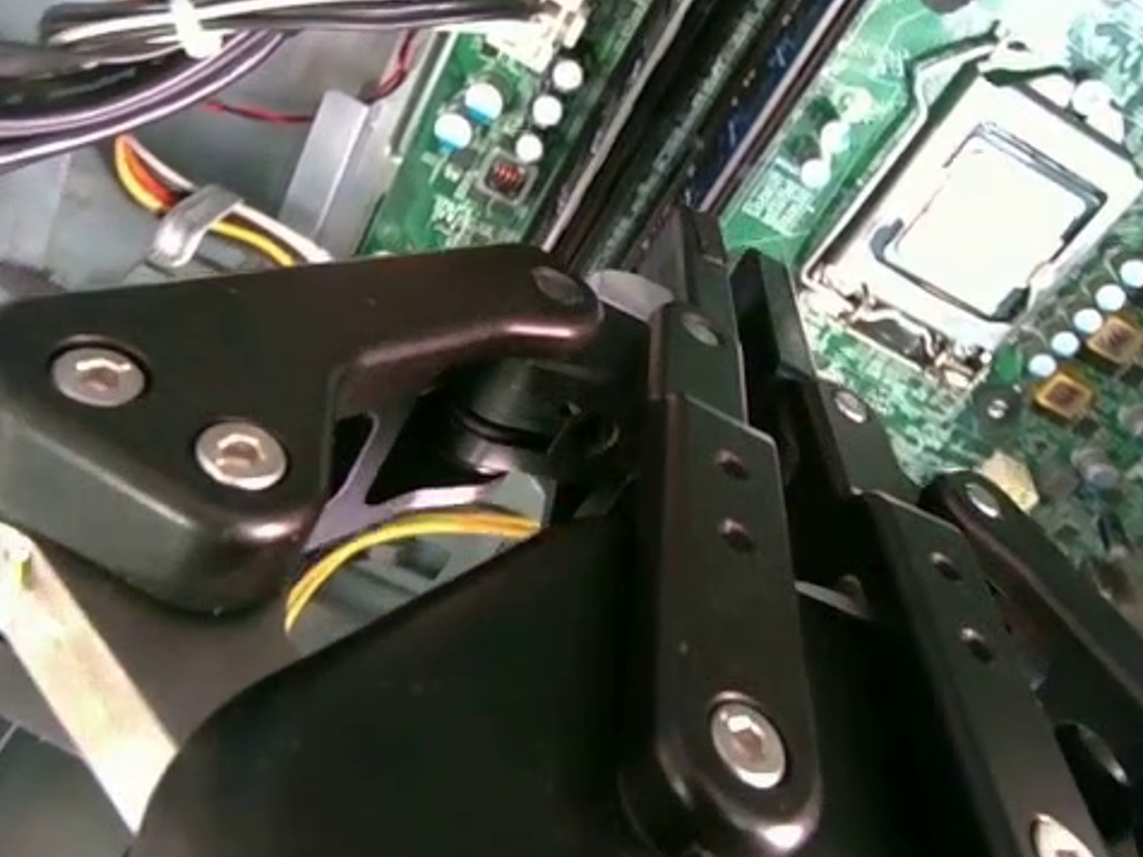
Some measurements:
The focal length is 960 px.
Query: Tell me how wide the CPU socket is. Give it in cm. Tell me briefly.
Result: Maybe 6.6 cm.
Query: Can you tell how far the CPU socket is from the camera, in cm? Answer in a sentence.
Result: Its depth is about 20.3 cm.
